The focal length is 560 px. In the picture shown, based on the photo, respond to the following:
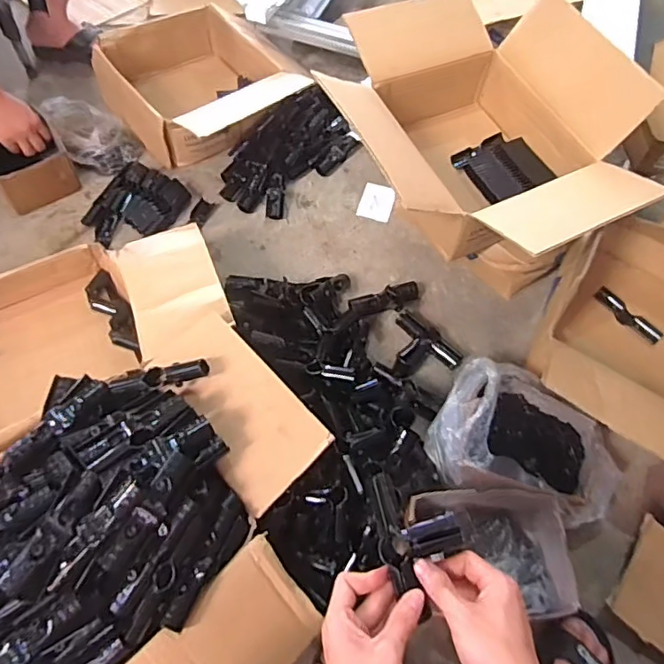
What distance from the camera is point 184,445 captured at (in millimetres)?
679

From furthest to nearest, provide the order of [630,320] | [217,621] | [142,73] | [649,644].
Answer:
1. [142,73]
2. [630,320]
3. [649,644]
4. [217,621]

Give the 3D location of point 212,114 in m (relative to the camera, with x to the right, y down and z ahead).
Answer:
(-0.223, -0.417, 1.027)

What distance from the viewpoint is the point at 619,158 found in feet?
4.009

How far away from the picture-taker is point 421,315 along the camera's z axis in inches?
40.15

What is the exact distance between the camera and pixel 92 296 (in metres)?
0.949

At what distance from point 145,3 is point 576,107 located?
120.0 cm

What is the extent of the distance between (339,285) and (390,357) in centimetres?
15.6

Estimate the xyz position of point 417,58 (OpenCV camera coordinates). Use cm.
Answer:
(15.4, -49.2, 94.2)

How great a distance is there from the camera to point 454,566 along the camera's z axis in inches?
21.78

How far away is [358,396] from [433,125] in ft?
1.763

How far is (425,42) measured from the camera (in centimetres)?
94.4

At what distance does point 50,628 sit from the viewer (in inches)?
24.17

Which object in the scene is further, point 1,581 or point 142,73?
point 142,73

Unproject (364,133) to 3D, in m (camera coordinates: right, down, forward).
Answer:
(0.050, -0.293, 0.783)

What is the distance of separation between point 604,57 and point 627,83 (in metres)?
0.059

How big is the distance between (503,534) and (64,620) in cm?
55.4

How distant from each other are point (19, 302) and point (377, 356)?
592 mm

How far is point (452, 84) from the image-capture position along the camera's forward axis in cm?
100.2

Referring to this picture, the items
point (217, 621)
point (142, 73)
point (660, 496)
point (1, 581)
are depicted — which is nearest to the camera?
point (1, 581)

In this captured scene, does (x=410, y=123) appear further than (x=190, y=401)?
Yes

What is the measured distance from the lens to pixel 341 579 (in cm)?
55.3

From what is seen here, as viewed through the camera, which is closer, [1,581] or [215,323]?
[1,581]
